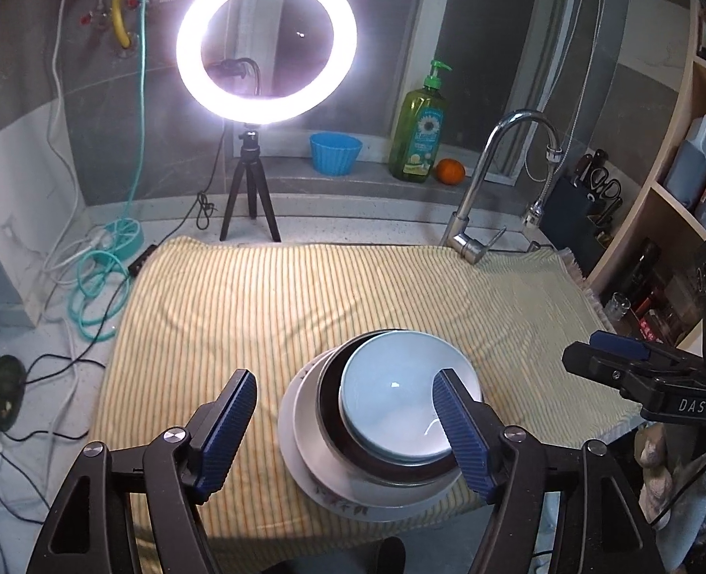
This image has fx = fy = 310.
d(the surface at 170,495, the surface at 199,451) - 2 cm.
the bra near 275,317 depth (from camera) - No bra visible.
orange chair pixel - Orange chair not found.
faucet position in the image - 477,180
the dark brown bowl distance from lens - 21 cm.
